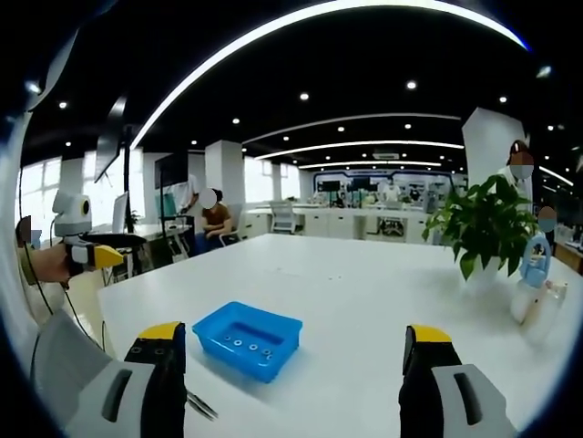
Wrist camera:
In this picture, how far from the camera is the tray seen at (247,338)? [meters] 0.33 m
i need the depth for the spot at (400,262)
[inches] 27 in
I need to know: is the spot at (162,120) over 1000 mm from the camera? Yes
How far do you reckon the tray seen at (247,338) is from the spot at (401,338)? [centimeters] 30 cm
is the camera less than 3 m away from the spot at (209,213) Yes
